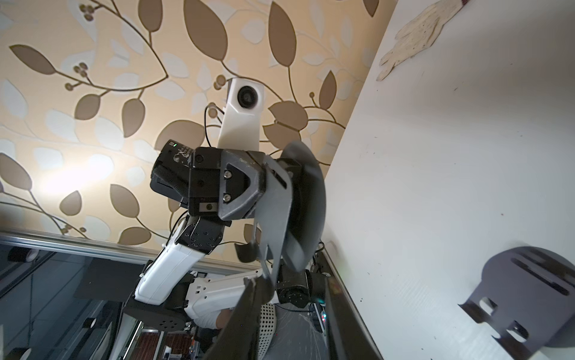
How far off is the spot at pixel column 529, row 243 from whoever took this picture? Use a full sentence. Looking through the camera, the spot at pixel column 529, row 243 is about 22.1 cm away.
What's the depth of the spot at pixel column 364, row 214 in this frame? Use a full sentence. The distance between the lens and the spot at pixel column 364, row 214 is 47.7 cm.
Please determine how far apart the spot at pixel column 442, row 295 and the spot at pixel column 441, row 182 are. Use a full sentence. Measured point to point, the spot at pixel column 442, row 295 and the spot at pixel column 441, row 182 are 15.7 cm apart.
